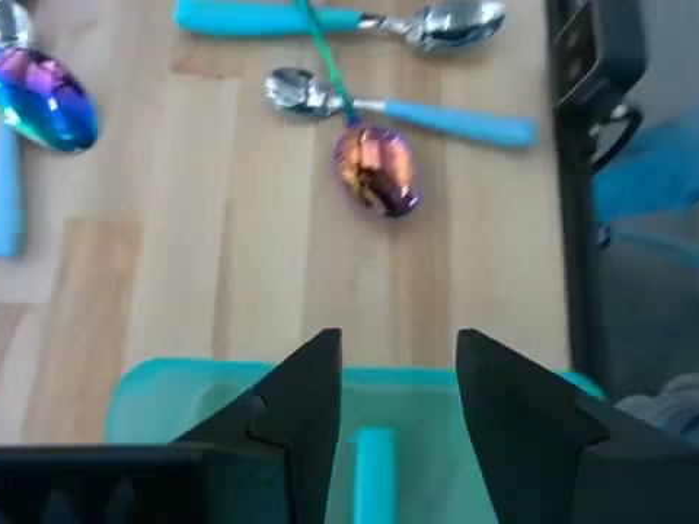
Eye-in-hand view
> Looking at this photo, would you say the point at column 60, row 187 is nearer to the camera than the point at column 650, row 316? Return JSON.
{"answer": true}
> If you measured from the camera, would the point at column 350, row 120 or the green tray located at column 181, row 408 be closer? Return JSON.
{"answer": "green tray located at column 181, row 408"}
> Depth of the point at column 66, row 309 from the viewer in cm? Return JSON.
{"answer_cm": 24.7}
> Straight-line distance, the point at column 66, row 309 to the point at column 635, row 329 in cm? Return JSON.
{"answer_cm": 107.9}
> Under 14 centimetres from the camera, the point at column 102, row 379? Return JSON.
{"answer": false}
> does the point at column 635, row 329 sit closer to the lens than the point at column 99, row 236 does
Return JSON.
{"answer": false}
